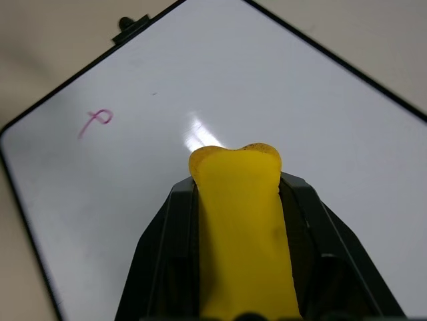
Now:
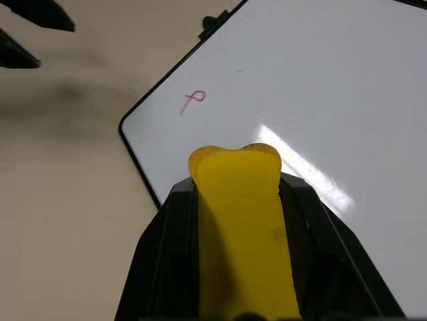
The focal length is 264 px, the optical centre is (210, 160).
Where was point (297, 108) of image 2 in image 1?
hidden
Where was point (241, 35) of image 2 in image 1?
[161, 50]
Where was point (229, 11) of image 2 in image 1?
[150, 16]
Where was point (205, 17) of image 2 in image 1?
[123, 18]
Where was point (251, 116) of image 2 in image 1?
[162, 153]
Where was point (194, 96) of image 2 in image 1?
[98, 116]
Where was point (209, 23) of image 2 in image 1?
[127, 26]
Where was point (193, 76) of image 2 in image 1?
[99, 89]
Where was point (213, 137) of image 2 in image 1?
[116, 173]
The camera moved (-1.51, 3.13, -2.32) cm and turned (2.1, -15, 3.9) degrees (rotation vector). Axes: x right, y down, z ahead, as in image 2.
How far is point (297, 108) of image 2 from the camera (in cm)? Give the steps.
Same point in image 1: hidden, so can't triangulate
Depth ≈ 16.3 cm
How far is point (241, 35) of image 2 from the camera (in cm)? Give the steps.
Same point in image 1: (161, 50)
Lens distortion: small
With the camera's turn undone = (161, 50) rotated by (-2.1, 15, -3.9) degrees = (224, 64)
Disparity in y = 64 - 35 = 29 px
Pixels from centre = 64 - 160 = -96 px
Depth = (focal length * move down - pixels from centre * move ahead) / disparity = (264 * 3.13 - (-96) * (-2.32)) / 29 = (826.32 - 222.72) / 29 = 603.6 / 29 = 20.8 cm
